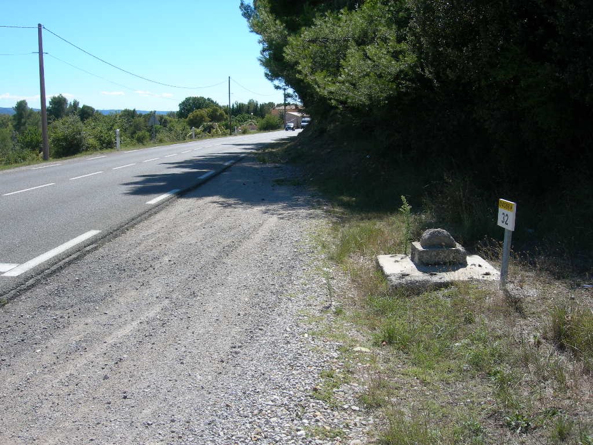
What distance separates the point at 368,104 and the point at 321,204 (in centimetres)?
239

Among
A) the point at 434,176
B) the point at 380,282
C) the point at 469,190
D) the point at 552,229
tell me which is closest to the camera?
the point at 380,282

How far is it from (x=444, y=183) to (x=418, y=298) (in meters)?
5.22

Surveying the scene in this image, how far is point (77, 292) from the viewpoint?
5.29 metres

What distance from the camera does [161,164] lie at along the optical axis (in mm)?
20094

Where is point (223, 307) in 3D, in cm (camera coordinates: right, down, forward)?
(-69, 82, 490)

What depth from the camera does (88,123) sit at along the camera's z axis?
3466cm

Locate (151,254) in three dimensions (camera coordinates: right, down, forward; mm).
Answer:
(-1920, 418, 6793)

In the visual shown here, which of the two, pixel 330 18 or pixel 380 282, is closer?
pixel 380 282

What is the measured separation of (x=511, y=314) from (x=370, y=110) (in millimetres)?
8287

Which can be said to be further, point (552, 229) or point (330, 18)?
point (330, 18)

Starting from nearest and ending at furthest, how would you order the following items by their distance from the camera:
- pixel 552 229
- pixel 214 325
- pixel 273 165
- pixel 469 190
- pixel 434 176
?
pixel 214 325, pixel 552 229, pixel 469 190, pixel 434 176, pixel 273 165

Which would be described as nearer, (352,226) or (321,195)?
(352,226)

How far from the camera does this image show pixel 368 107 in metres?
11.4

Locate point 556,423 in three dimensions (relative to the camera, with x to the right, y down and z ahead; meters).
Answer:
(1.45, 1.12, 2.86)

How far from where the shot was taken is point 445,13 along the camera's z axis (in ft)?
28.7

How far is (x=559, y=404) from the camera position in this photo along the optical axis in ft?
10.2

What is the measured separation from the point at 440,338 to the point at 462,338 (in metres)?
0.17

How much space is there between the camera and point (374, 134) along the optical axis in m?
13.6

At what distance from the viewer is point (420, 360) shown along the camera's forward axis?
3.85 m

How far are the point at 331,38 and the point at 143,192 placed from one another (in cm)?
633

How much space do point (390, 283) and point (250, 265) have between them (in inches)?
74.6

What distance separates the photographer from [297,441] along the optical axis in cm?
292
